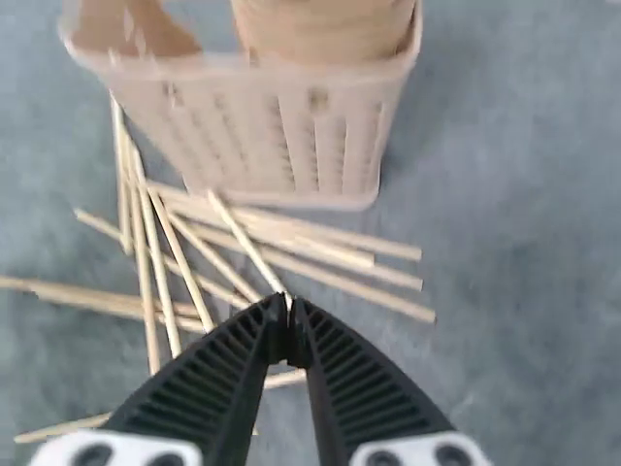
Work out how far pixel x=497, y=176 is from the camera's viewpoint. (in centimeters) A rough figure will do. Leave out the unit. 32
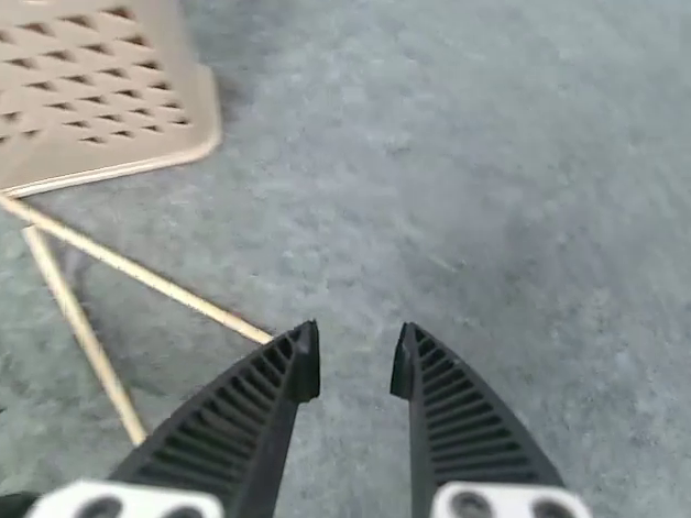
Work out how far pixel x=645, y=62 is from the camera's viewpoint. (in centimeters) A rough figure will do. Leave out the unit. 31
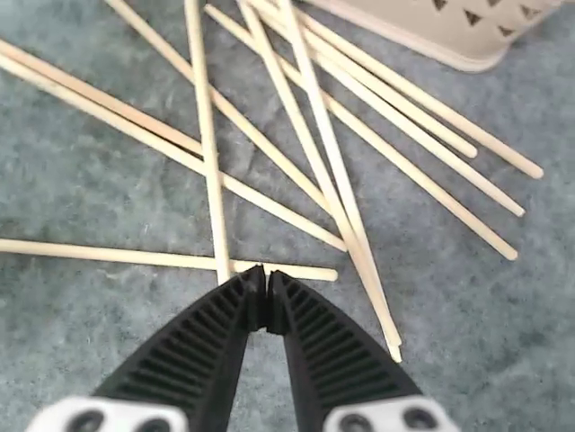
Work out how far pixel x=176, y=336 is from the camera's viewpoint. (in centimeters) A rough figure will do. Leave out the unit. 10
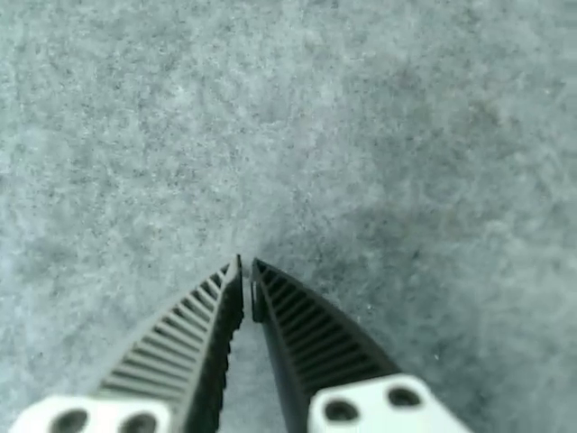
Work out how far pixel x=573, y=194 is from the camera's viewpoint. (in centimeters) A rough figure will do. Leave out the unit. 15
